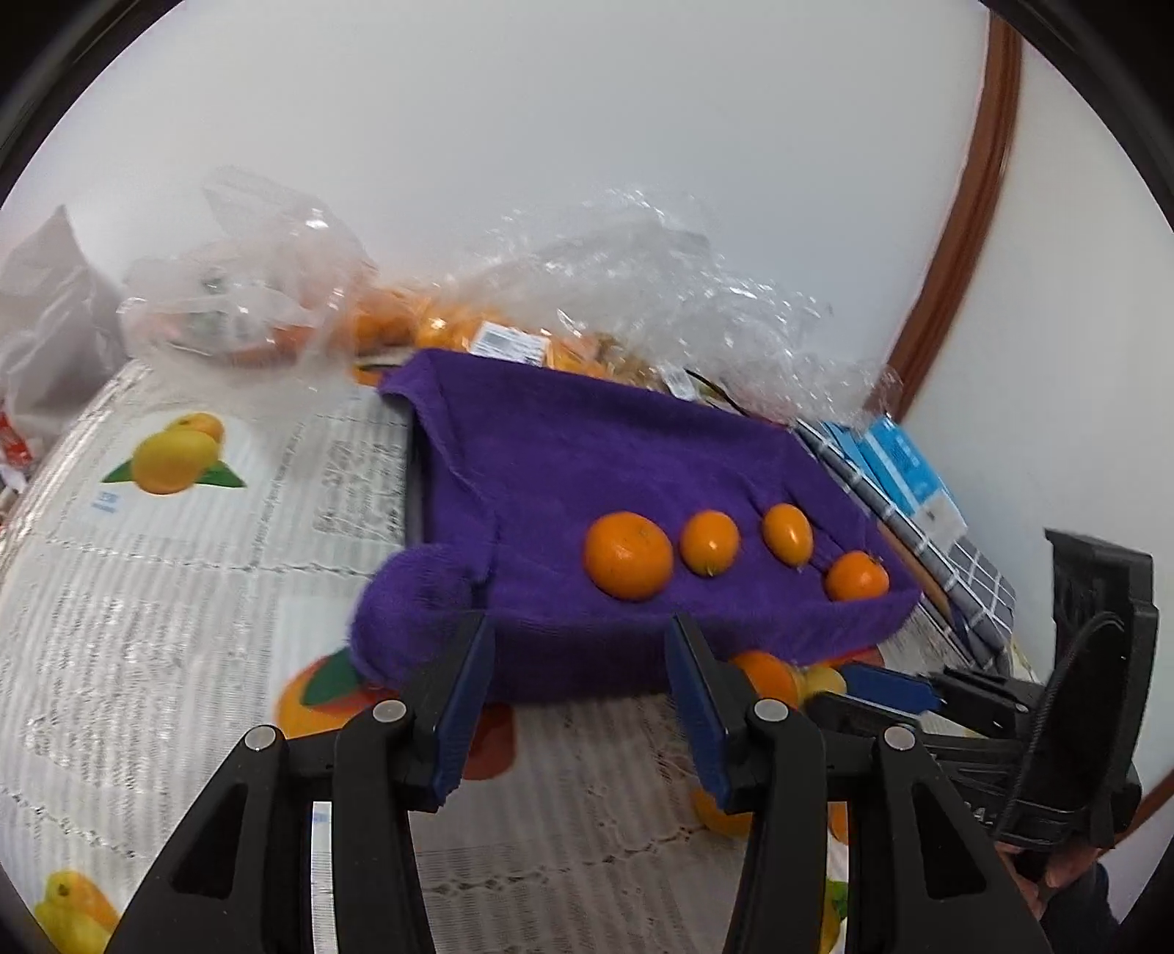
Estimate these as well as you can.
Prompt: Tell me how wide the orange at 625,548 is. Give it in centimetres. Number only.
Response: 4.0

Prompt: Could you work out the distance between the purple cloth at 532,452 and the orange at 625,548 (centimetres)? Number only.
Response: 10.8

